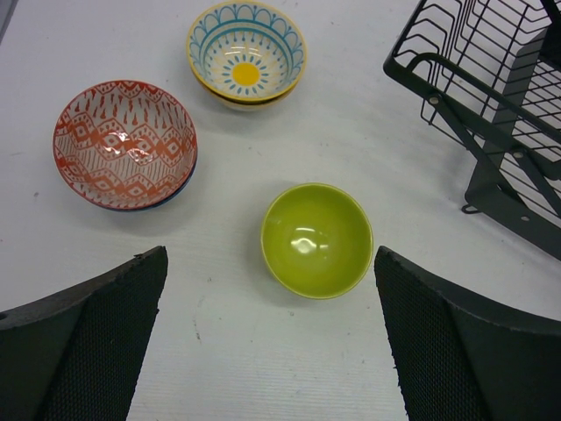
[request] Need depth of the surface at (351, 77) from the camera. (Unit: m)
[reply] I'd estimate 0.452 meters.
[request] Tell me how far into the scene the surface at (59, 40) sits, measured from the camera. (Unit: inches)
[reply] Roughly 15.1 inches.
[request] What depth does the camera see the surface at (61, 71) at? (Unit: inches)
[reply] 14.8 inches, roughly.
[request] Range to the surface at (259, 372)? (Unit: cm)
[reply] I'd say 34.1 centimeters.
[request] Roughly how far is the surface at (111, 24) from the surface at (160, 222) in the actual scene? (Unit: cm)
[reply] It comes to 24.9 centimeters.
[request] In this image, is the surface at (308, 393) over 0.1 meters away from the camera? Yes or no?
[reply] yes
